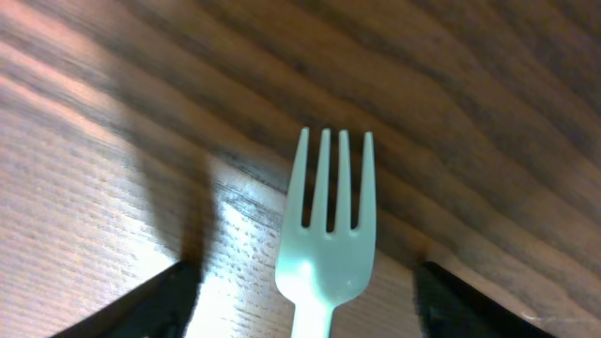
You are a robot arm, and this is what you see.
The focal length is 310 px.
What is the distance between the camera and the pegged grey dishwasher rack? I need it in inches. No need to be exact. I can't tell, because I don't see any pegged grey dishwasher rack.
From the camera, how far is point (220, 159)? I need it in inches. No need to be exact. roughly 3 inches
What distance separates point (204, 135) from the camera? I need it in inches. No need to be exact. roughly 3 inches
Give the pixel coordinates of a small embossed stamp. I'd need a view that shows the small embossed stamp, and this one doesn't.
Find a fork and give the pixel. (326, 239)
